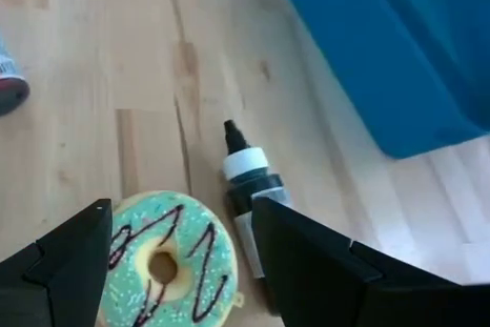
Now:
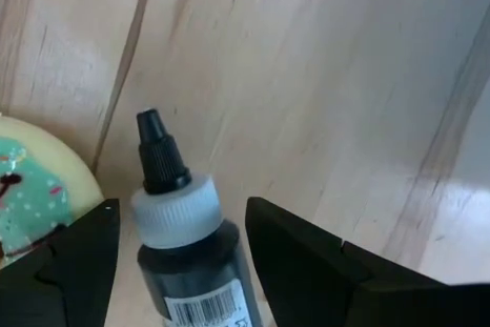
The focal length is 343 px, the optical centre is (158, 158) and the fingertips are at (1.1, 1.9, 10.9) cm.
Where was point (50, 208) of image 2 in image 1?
[203, 215]
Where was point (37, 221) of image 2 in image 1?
[199, 224]
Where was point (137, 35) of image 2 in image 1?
[186, 152]
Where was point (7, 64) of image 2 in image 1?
[132, 178]
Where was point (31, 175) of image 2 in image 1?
[187, 202]
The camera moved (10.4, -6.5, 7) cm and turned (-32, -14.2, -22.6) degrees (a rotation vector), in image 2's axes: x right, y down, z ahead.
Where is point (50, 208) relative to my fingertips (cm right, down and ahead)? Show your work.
Match in image 1: (203, 215)
Lens distortion: small
With the camera's turn undone = (203, 215) rotated by (32, 14.2, 22.6) degrees = (311, 52)
Shift in x = 311 - 50 = 261 px
Pixels from centre = 311 - 158 = 153 px
Depth = (focal length · move right - pixels from centre · move ahead) / shift = (343 · 10.4 - 153 · 7) / 261 = (3567.2 - 1071) / 261 = 2496.2 / 261 = 9.6 cm
Right of the camera = (x - centre x) · depth / focal length = (50 - 158) · 9.6 / 343 = -3.0 cm
Down from the camera = (y - centre y) · depth / focal length = (208 - 158) · 9.6 / 343 = 1.4 cm
From the fingertips = (right, down, depth) - fingertips = (-3.0, 1.4, 9.6) - (1.1, 1.9, 10.9) = (-4.1, -0.5, -1.3) cm
Between the fingers? maybe
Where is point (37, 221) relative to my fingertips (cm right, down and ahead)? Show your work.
Match in image 1: (199, 224)
Lens distortion: small
With the camera's turn undone = (199, 224) rotated by (32, 14.2, 22.6) degrees = (301, 59)
Shift in x = 301 - 37 = 264 px
Pixels from centre = 301 - 158 = 143 px
Depth = (focal length · move right - pixels from centre · move ahead) / shift = (343 · 10.4 - 143 · 7) / 264 = (3567.2 - 1001) / 264 = 2566.2 / 264 = 9.7 cm
Right of the camera = (x - centre x) · depth / focal length = (37 - 158) · 9.7 / 343 = -3.4 cm
Down from the camera = (y - centre y) · depth / focal length = (221 - 158) · 9.7 / 343 = 1.8 cm
From the fingertips = (right, down, depth) - fingertips = (-3.4, 1.8, 9.7) - (1.1, 1.9, 10.9) = (-4.5, -0.1, -1.2) cm
Between the fingers? maybe
